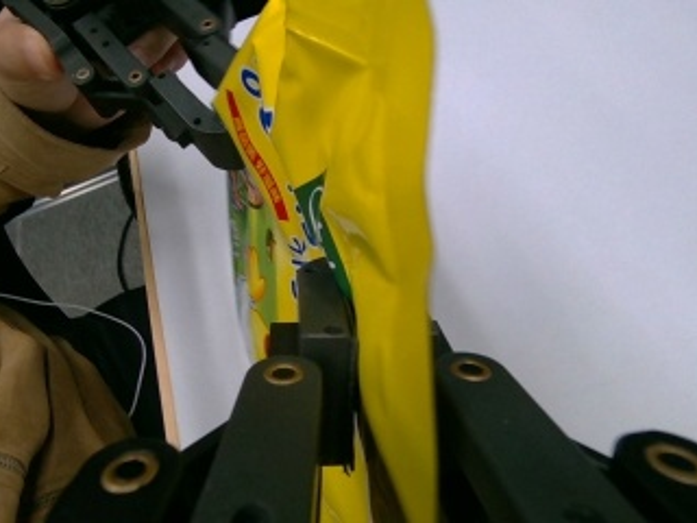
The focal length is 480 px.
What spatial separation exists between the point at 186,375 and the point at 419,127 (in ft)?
0.957

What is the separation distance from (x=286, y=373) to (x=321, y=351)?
0.010 metres

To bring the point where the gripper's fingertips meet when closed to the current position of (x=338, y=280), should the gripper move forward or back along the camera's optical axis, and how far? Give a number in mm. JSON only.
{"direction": "back", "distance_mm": 17}

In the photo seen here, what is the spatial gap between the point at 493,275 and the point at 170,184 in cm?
27.5

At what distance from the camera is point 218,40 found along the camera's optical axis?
0.183m

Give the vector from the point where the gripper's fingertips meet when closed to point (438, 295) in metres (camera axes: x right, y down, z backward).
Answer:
(0.060, 0.016, -0.204)

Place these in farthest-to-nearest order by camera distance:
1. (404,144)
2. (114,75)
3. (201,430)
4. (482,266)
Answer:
(482,266), (201,430), (114,75), (404,144)

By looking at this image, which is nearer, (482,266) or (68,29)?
(68,29)

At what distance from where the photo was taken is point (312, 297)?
0.303ft

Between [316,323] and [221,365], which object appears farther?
[221,365]

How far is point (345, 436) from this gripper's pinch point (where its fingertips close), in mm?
38

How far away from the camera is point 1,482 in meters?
0.259

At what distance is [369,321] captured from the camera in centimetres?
7.6

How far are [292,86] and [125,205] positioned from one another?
4.606 feet

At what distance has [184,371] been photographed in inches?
12.45

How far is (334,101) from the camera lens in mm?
86

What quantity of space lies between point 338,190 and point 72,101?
0.236 m

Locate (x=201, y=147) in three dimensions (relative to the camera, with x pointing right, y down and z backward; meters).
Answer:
(-0.053, -0.041, -0.167)

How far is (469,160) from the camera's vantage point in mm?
366

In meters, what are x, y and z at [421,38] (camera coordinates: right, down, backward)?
(0.010, -0.032, -0.068)

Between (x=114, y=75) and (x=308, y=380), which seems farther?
(x=114, y=75)

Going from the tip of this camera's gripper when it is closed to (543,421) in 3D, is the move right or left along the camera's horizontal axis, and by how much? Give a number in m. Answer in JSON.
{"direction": "right", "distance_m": 0.026}

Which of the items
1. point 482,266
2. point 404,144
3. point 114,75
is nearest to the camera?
point 404,144

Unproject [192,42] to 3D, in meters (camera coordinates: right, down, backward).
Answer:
(-0.062, -0.087, -0.182)

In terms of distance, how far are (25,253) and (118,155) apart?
1282 mm

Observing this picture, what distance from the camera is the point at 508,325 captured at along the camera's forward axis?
0.300m

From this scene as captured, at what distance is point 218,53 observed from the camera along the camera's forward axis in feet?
0.590
